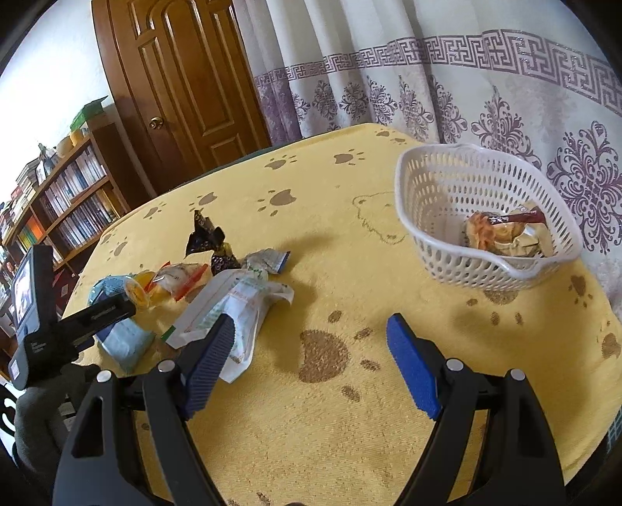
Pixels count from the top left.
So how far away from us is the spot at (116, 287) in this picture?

about 0.246 meters

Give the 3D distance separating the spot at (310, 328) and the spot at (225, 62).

about 1.316 meters

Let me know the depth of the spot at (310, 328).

about 0.188 meters

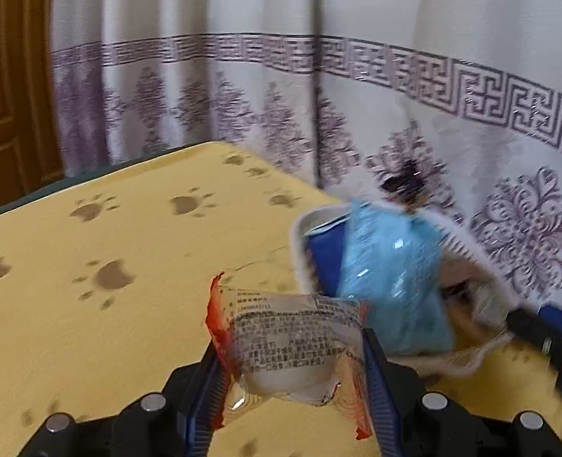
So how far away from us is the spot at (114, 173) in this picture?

about 0.463 meters

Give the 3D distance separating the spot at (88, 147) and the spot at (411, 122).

about 0.825 meters

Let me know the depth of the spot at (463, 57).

about 0.218 meters

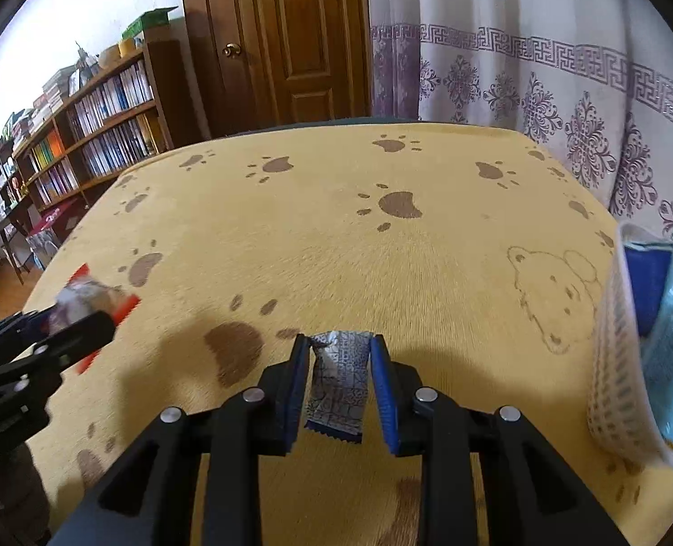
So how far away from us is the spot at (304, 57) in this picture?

about 0.889 meters

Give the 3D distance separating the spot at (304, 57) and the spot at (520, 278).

about 1.179 meters

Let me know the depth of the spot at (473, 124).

about 0.561 meters

